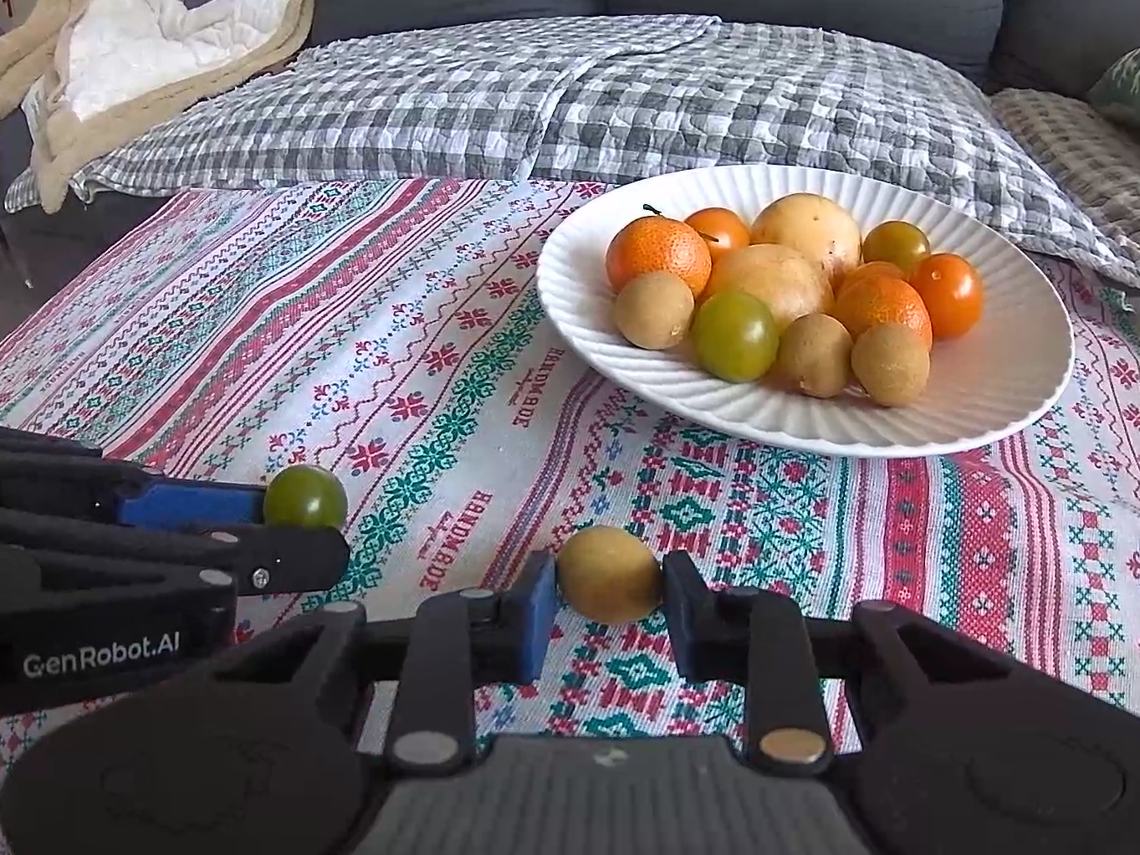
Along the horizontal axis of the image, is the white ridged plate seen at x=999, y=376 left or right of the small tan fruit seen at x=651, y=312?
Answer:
right
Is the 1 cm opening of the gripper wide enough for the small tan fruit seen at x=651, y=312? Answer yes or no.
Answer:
no
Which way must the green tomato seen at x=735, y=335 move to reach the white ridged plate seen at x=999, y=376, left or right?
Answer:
right
